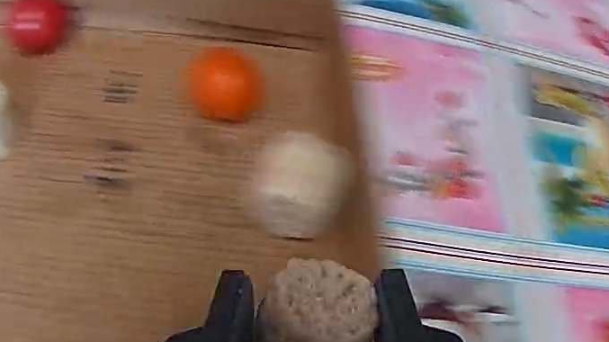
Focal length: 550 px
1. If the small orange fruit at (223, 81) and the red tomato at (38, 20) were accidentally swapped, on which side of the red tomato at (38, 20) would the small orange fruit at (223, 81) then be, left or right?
left
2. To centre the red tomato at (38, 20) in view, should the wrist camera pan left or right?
left
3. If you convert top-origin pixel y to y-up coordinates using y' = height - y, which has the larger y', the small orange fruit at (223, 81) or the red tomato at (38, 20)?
the red tomato
